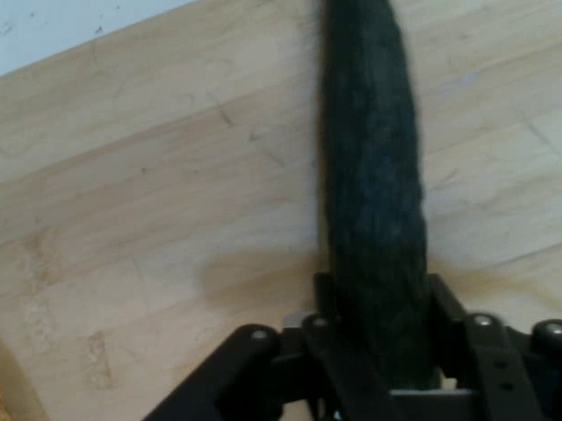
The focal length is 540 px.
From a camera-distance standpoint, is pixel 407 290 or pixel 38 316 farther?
pixel 38 316

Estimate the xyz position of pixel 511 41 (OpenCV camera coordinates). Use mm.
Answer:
(92, -68, 220)

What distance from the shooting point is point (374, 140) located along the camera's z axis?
17.4 centimetres

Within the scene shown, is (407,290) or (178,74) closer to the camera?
(407,290)

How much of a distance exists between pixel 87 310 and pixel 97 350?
1.7 centimetres

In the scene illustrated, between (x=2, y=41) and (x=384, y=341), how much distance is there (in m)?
0.225

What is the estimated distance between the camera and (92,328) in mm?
226

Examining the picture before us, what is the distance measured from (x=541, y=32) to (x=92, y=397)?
233mm

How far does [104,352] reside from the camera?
22.5 cm

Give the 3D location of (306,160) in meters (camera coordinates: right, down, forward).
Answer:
(0.010, -0.020, 0.223)

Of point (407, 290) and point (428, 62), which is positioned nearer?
point (407, 290)

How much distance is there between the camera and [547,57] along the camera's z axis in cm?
21.8

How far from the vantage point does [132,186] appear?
23.0 cm

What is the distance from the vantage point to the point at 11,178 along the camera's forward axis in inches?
9.27

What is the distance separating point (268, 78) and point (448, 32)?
0.075 metres

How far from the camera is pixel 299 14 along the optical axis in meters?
0.230

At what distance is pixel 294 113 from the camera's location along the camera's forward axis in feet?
0.741

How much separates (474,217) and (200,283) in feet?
0.367

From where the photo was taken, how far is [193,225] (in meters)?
0.226

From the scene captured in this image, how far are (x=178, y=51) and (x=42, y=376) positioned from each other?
0.484 ft

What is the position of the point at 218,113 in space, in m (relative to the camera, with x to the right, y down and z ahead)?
(-0.026, -0.041, 0.230)
